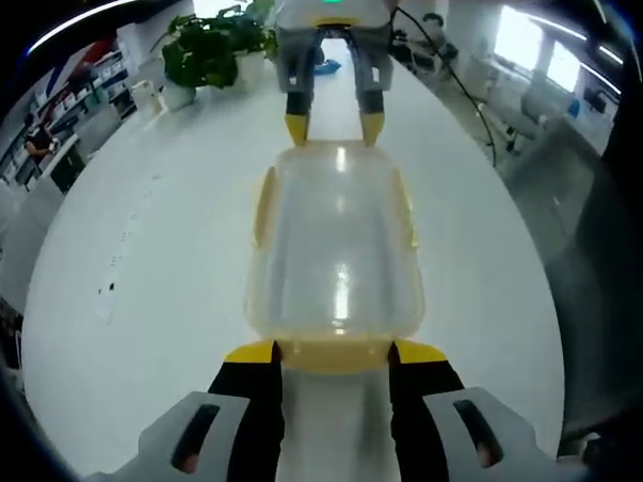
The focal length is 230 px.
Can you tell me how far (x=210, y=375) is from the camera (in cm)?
16.1

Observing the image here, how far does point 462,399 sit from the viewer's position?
0.157ft

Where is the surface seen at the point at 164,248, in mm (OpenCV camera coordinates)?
(-198, 11, 235)

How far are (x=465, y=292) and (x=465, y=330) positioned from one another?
40 mm

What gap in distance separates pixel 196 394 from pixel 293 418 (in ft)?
0.411

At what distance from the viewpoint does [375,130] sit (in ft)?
0.631

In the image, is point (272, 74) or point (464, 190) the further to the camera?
point (272, 74)

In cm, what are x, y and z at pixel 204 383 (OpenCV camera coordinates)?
(-10.9, 13.0, 15.6)

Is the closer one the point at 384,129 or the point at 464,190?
the point at 464,190

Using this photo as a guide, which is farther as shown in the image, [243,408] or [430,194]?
[430,194]

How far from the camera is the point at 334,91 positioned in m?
0.462

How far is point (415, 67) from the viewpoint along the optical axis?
2.064 metres

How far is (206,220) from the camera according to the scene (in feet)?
0.840

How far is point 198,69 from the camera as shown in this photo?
37.7cm

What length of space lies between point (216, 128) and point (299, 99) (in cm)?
30.8

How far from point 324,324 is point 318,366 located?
58mm

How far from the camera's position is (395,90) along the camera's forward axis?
0.476 metres
